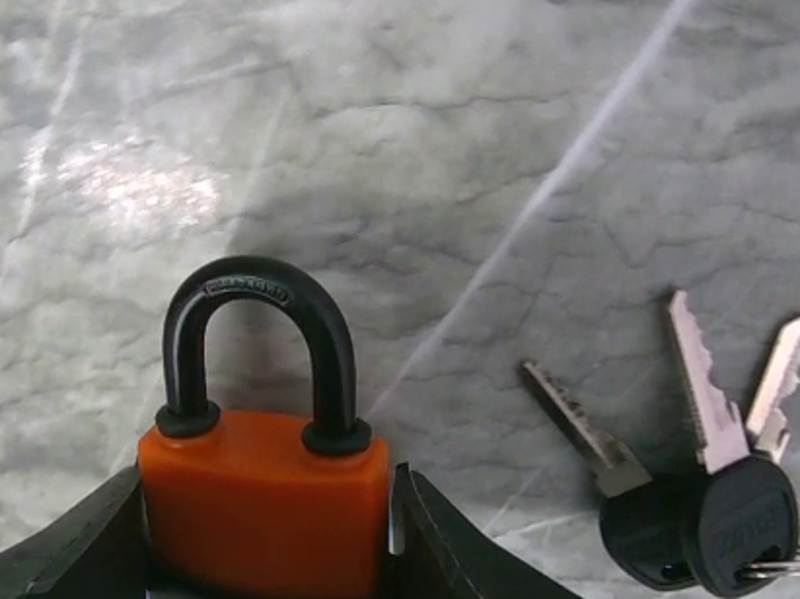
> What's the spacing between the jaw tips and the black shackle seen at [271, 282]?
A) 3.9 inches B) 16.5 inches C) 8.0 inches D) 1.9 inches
D)
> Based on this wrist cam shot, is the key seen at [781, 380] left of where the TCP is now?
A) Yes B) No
B)
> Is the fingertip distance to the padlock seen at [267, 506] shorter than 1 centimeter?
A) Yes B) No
B)
